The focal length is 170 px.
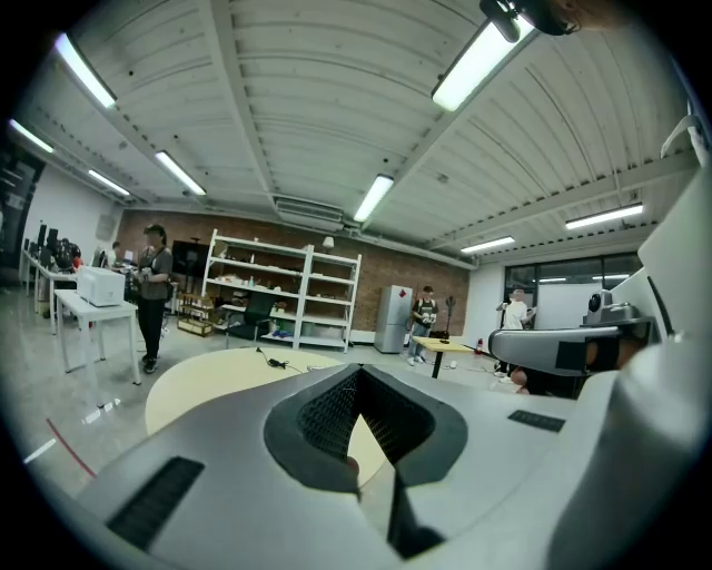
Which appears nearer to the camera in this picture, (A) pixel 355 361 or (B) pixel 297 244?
(A) pixel 355 361

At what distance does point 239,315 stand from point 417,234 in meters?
4.281

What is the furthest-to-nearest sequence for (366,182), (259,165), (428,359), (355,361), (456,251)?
(456,251) > (428,359) > (355,361) > (366,182) > (259,165)

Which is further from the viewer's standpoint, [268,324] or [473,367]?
[473,367]

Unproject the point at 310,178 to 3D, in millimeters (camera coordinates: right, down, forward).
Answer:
(-757, -1612, 2314)

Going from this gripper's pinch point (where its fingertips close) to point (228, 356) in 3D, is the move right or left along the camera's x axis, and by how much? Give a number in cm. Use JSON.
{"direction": "left", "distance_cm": 71.1}

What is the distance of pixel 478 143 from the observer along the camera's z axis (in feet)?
3.848

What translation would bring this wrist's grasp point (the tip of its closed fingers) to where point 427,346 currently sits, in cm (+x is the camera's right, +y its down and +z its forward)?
(78.5, 70.1, 170.0)

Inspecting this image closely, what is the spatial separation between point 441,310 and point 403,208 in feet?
10.122

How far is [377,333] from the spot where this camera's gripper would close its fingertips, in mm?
3873

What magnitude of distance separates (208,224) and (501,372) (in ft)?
22.805

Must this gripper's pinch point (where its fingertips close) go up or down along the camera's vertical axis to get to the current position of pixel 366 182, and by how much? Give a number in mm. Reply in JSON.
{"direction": "up", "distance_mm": 1540}

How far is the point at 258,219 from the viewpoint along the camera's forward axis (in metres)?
3.260

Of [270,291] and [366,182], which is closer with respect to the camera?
[366,182]

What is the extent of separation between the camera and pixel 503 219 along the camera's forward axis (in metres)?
2.192

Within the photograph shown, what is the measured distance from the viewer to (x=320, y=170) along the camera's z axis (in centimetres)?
211.0

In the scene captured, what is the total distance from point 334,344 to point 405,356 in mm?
1567

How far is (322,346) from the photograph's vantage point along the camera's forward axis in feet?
10.566

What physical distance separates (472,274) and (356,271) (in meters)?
4.055

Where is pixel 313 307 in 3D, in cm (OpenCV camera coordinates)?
(-102.8, 56.6, 360.9)

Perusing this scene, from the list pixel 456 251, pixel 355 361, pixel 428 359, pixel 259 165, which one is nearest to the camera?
pixel 259 165

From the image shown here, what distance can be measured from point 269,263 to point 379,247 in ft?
8.401

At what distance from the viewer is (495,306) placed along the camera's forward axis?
12.899ft

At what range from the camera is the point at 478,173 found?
1574 mm

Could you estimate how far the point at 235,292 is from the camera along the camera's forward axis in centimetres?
286.1

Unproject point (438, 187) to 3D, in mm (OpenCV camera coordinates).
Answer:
(1122, -1345, 2070)

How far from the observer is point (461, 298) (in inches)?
185.12
